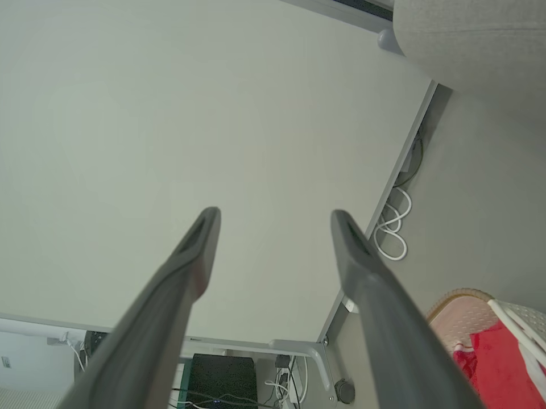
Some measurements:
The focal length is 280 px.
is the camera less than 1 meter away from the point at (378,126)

yes

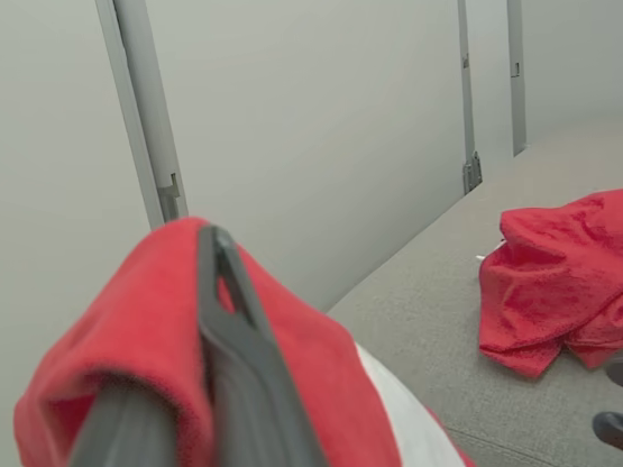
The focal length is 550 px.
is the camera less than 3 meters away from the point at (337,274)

yes

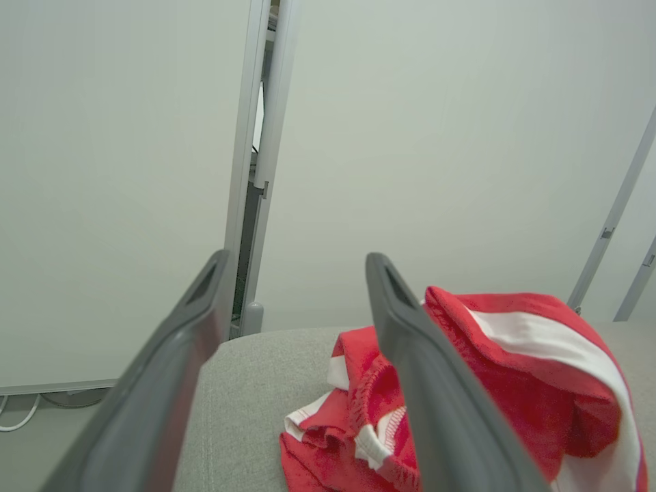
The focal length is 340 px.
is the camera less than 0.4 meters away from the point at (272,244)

no

